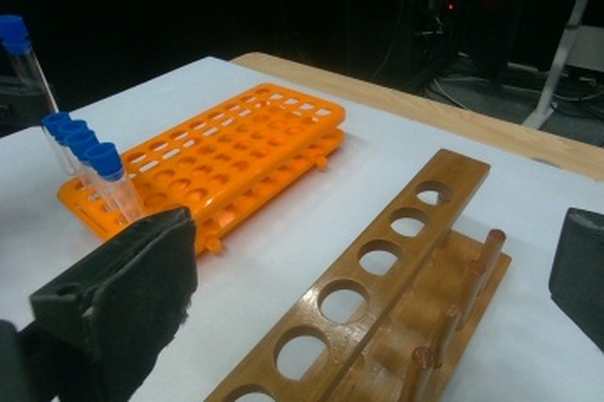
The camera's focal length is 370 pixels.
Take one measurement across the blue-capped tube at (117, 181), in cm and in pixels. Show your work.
Physical span ~ 1.7 cm
Edges: (103, 189), (127, 177)
Apparent span = sqrt((127 - 103)**2 + (189 - 177)**2) = 27 px
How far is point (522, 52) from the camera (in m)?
1.979
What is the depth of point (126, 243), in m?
0.067
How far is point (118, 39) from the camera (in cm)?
103.7
